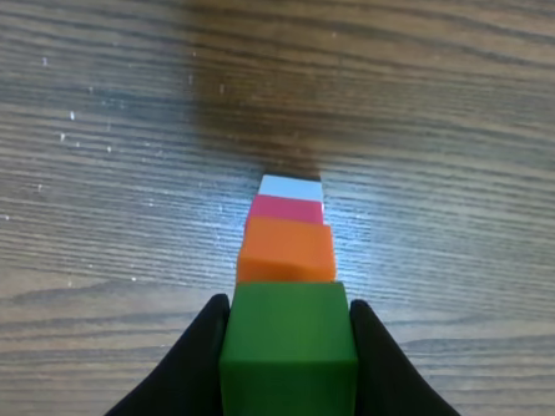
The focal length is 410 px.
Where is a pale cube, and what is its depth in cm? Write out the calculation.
Location: (291, 191)
Edges: (261, 184), (322, 191)
Size in pixels = sqrt((322 - 261)^2 + (191 - 184)^2) = 61 px
Actual size: about 2.5 cm
Depth = focal length * actual size / size in pixels = 410 * 2.5 / 61 = 16.8 cm
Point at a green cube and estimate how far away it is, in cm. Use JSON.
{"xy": [289, 349], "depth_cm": 7.5}
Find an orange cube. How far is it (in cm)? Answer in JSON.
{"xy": [284, 253], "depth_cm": 11.2}
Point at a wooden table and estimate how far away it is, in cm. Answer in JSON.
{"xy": [40, 116], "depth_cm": 17.2}
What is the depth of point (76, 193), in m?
0.183
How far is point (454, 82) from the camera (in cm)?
16.2
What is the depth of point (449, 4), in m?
0.152
